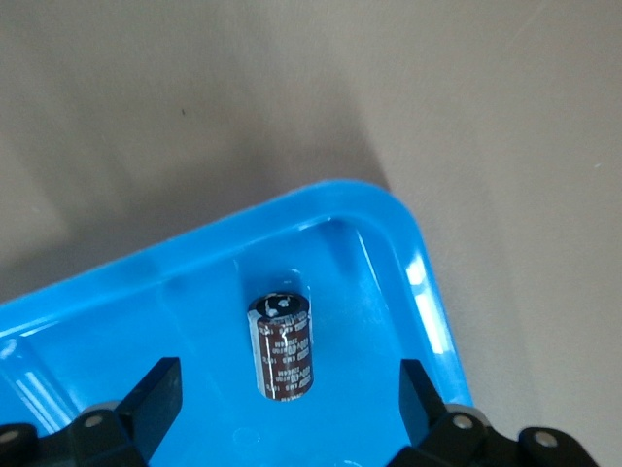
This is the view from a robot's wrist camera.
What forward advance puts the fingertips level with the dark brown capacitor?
1.0 cm

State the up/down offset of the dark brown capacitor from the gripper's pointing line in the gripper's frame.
up: 1.1 cm

